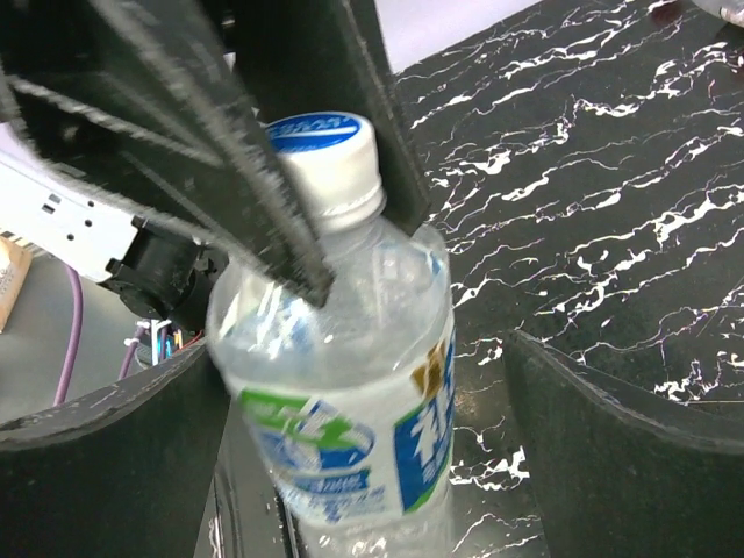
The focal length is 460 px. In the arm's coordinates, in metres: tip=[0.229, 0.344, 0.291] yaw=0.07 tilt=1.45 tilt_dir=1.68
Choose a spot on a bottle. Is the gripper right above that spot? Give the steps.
Bottle: at (342, 384)
Going straight down, the gripper lands at: (371, 343)
Offset right in the picture ~ 0.003 m
Offset up in the picture ~ -0.026 m
Picture right, in the arm's axes = (cos(yaw), sin(yaw)) = (cos(0.07), sin(0.07)) = (0.998, 0.070)
Picture up, in the arm's axes = (-sin(yaw), cos(yaw)) = (-0.070, 0.998)
Move = offset right * picture right + offset up * picture up = 0.003 * (0.998, 0.070) + (-0.026) * (-0.070, 0.998) = (0.005, -0.026) m
Target = tip + move = (0.229, 0.344) + (0.005, -0.026) = (0.234, 0.318) m
Distance to move = sqrt(0.005**2 + (-0.026)**2) = 0.026 m
Lined up (within 0.02 m)? 0.026 >= 0.02, so no
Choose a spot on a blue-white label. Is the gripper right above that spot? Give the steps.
Blue-white label: at (306, 133)
Going straight down, the gripper lands at: (371, 343)
Offset right in the picture ~ 0.007 m, ignoring height (the point only appears left of the landing spot because of the viewpoint)
Offset up in the picture ~ 0.020 m
Picture right, in the arm's axes = (cos(yaw), sin(yaw)) = (cos(0.07), sin(0.07)) = (0.998, 0.070)
Picture up, in the arm's axes = (-sin(yaw), cos(yaw)) = (-0.070, 0.998)
Move = offset right * picture right + offset up * picture up = 0.007 * (0.998, 0.070) + 0.020 * (-0.070, 0.998) = (0.006, 0.020) m
Target = tip + move = (0.229, 0.344) + (0.006, 0.020) = (0.235, 0.364) m
Distance to move = sqrt(0.006**2 + 0.020**2) = 0.021 m
Lined up (within 0.02 m)? 0.021 >= 0.02, so no
